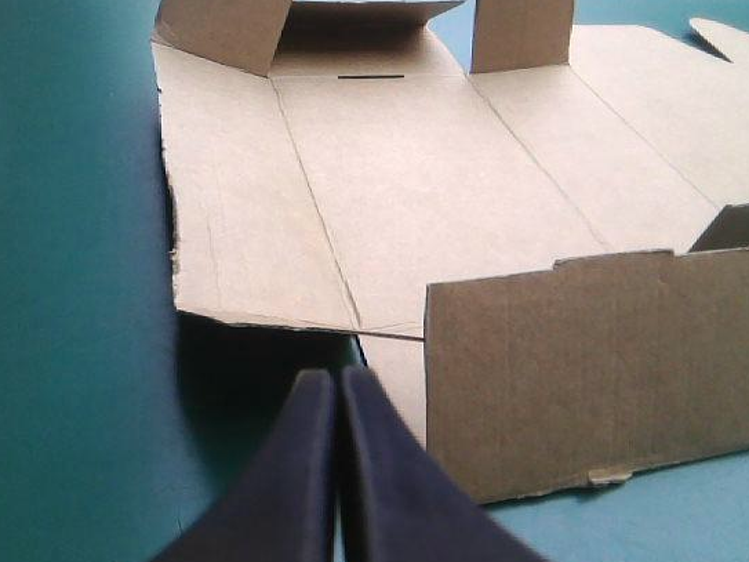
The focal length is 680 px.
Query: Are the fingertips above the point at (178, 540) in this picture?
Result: Yes.
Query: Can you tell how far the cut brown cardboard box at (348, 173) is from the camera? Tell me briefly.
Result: Its depth is about 0.473 m.
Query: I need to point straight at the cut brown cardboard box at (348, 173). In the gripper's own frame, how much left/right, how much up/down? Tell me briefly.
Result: The gripper should go 0.013 m right and 0.053 m down.
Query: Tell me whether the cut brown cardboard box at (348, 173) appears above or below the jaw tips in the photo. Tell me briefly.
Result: In the photo, the cut brown cardboard box at (348, 173) is above the jaw tips.
